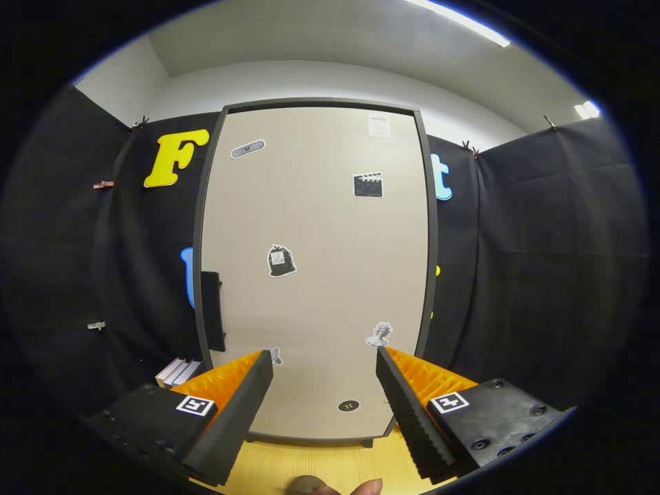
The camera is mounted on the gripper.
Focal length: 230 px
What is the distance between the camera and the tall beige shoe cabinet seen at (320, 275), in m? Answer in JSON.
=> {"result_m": 0.311}
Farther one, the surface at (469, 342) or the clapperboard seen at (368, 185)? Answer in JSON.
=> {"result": "surface at (469, 342)"}
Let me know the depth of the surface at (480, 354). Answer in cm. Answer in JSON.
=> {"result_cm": 82.9}
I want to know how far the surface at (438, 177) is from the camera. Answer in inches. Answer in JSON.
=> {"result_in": 35.8}
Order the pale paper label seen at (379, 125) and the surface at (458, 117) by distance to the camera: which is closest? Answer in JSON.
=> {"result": "pale paper label seen at (379, 125)"}
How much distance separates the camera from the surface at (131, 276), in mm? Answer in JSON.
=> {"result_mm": 634}
